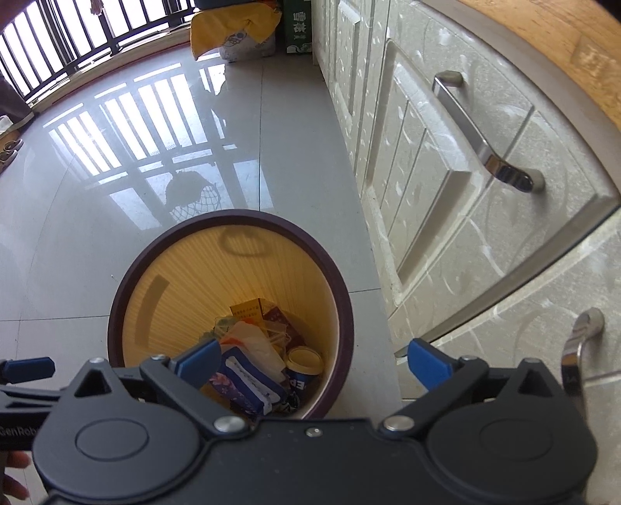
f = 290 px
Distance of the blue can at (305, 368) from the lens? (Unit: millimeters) about 393 mm
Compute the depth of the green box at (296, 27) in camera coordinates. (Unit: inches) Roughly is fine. about 33 in
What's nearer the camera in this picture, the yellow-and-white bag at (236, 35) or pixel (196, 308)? pixel (196, 308)
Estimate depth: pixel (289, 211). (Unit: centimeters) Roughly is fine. about 61 cm
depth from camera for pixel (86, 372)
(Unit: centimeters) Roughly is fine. about 7 cm
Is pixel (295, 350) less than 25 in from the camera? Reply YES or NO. YES
